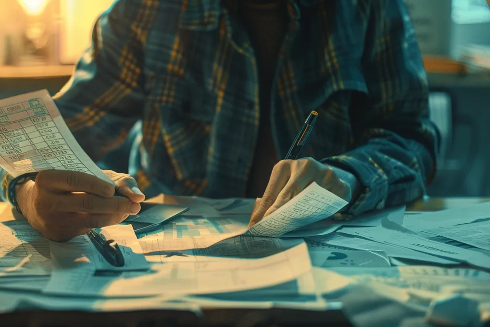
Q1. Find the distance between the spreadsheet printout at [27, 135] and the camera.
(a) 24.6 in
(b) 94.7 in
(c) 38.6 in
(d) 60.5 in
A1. (c)

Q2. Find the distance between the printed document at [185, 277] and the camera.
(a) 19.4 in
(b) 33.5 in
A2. (b)

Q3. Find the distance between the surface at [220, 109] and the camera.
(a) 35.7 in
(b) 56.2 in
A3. (b)

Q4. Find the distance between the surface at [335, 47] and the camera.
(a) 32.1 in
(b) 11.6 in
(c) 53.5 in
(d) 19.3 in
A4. (c)

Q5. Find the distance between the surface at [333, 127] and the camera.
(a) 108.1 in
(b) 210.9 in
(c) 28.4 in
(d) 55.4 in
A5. (d)

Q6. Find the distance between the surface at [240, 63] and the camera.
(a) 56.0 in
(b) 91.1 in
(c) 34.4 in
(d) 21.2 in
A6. (a)

